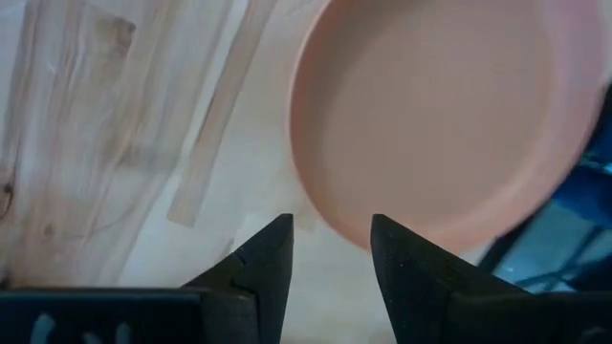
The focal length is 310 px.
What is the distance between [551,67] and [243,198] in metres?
0.22

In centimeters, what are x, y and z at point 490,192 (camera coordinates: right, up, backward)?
(13.6, -1.3, -22.9)

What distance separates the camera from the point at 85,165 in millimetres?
170

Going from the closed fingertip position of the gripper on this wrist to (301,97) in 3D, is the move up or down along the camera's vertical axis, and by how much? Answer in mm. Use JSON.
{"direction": "up", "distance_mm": 61}

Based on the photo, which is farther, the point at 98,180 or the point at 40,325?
the point at 98,180

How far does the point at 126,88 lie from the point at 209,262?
0.12 metres

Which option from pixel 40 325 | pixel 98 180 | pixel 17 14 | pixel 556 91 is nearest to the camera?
pixel 40 325

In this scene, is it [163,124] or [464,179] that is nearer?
[163,124]

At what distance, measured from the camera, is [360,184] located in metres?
0.21

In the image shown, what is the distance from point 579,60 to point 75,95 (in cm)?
30.2

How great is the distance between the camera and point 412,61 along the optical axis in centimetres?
18.2

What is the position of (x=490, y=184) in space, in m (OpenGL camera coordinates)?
(0.134, -0.007, -0.227)

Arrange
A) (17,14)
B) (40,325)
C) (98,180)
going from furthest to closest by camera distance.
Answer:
(98,180), (17,14), (40,325)

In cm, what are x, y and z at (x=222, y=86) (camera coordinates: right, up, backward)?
(-4.6, 4.8, -16.8)

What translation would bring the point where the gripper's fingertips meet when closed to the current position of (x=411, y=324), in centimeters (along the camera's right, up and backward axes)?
(1.5, -1.8, 3.4)

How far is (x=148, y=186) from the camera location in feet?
0.59

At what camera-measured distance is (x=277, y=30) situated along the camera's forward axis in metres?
0.16

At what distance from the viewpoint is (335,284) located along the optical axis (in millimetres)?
235

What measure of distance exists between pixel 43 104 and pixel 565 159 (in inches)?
12.60

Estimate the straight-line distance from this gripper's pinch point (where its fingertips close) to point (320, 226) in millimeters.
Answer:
105

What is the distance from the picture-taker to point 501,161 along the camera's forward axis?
0.724 ft

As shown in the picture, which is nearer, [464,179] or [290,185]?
[290,185]

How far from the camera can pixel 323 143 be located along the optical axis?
19.1cm

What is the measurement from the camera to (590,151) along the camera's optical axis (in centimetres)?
22.0

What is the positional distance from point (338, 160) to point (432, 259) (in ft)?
0.42

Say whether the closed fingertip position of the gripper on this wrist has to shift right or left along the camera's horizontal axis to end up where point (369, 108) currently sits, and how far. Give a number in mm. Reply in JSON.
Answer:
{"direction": "right", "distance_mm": 27}

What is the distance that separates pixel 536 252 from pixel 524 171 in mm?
82
